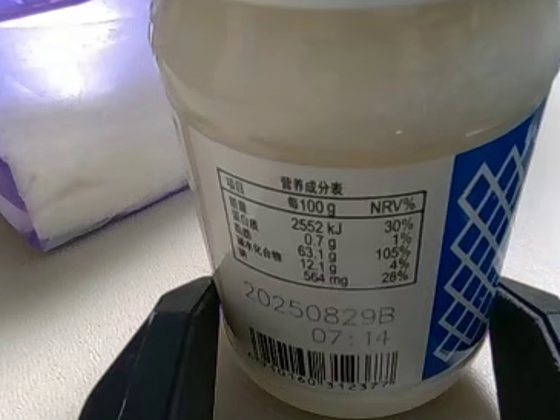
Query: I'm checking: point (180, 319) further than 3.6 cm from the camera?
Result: yep
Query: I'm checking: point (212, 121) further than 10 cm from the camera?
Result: nope
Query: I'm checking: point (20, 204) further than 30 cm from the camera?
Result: nope
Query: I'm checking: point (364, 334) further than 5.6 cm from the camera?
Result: yep
